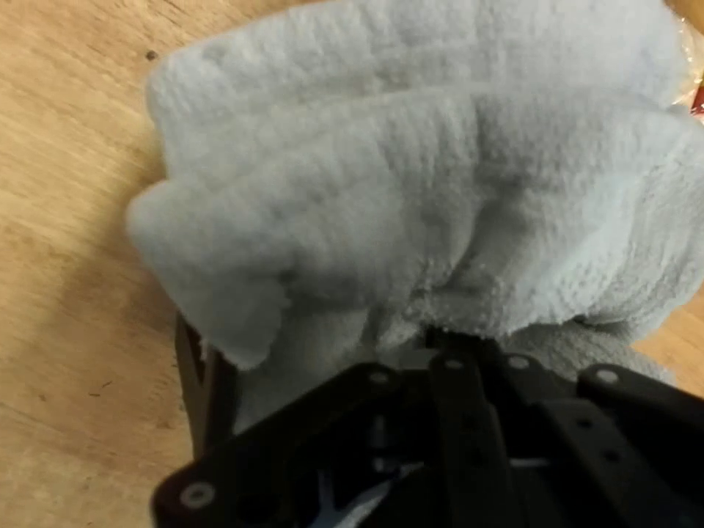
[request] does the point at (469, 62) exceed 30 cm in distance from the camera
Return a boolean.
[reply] false
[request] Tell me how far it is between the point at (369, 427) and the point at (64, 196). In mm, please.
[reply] 183 mm
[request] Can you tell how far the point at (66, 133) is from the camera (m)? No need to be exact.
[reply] 0.23 m
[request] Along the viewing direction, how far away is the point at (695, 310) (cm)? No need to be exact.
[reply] 38 cm
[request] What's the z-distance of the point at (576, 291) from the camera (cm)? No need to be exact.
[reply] 14 cm
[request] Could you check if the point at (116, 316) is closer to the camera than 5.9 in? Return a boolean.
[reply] false
